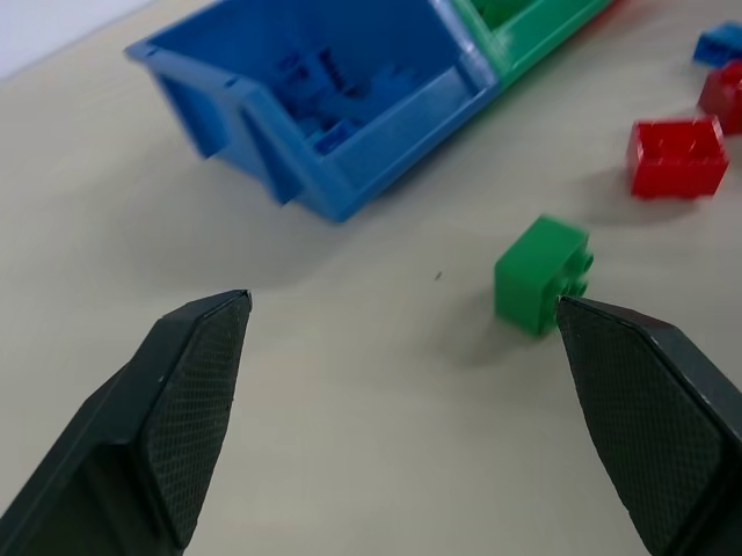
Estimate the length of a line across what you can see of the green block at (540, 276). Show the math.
Real size ≈ 4.4 cm
Endpoints: (504, 319), (581, 229)
Size in the image = sqrt((581 - 504)^2 + (319 - 229)^2) = 118 px
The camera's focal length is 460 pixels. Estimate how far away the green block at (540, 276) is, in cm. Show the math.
Depth = focal length * real size / size in the image = 460 * 4.4 / 118 = 17.2 cm
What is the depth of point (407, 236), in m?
0.22
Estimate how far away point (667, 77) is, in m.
0.26
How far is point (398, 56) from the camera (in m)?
0.27
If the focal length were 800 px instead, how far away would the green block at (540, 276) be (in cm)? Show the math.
Depth = focal length * real size / size in the image = 800 * 4.4 / 118 = 29.8 cm
